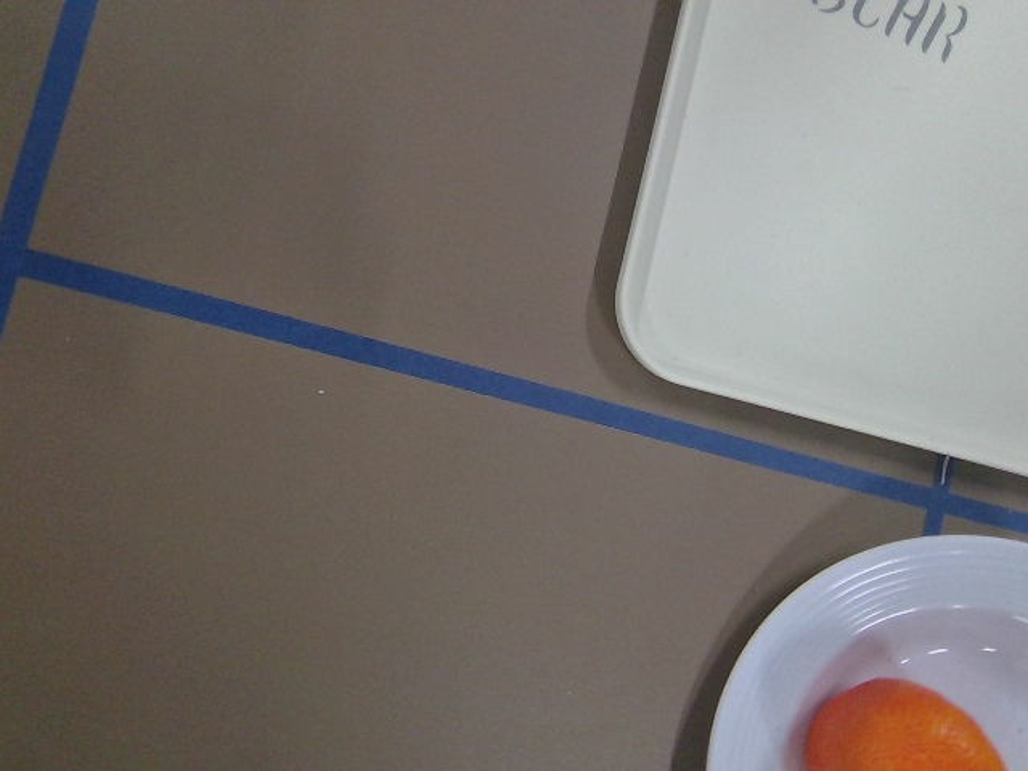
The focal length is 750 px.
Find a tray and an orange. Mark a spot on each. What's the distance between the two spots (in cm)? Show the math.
Tray: at (826, 265), depth ≈ 33.1 cm
Orange: at (887, 723), depth ≈ 30.5 cm
Difference across the image ≈ 19.3 cm
Depth difference = 33.1 - 30.5 = 2.6 cm
Total distance = sqrt(difference across the image^2 + depth difference^2) = sqrt(19.3^2 + 2.6^2) = 19.5 cm
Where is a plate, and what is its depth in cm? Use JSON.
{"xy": [929, 611], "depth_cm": 32.5}
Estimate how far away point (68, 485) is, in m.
0.259
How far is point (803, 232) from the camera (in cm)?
32.8
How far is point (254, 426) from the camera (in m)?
0.274
